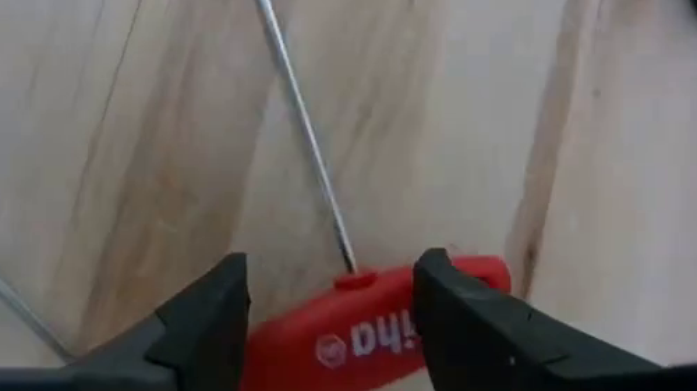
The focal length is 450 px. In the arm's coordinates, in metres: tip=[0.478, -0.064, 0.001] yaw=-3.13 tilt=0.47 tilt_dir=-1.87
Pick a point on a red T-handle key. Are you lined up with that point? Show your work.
Red T-handle key: at (365, 340)
Going straight down, the gripper lands at: (333, 276)
Error right in the picture ≈ 0.006 m
Error up in the picture ≈ -0.013 m
Picture right, in the arm's axes = (cos(yaw), sin(yaw)) = (cos(-3.13), sin(-3.13)) = (-1.000, -0.012)
Picture up, in the arm's axes = (-sin(yaw), cos(yaw)) = (0.012, -1.000)
Move = error right × picture right + error up × picture up = 0.006 × (-1.000, -0.012) + (-0.013) × (0.012, -1.000) = (-0.006, 0.013) m
Target = tip + move = (0.478, -0.064) + (-0.006, 0.013) = (0.472, -0.051) m
Length of the move = √((-0.006)² + 0.013²) = 0.014 m
Lined up (within 0.02 m)? 0.014 < 0.02, so yes
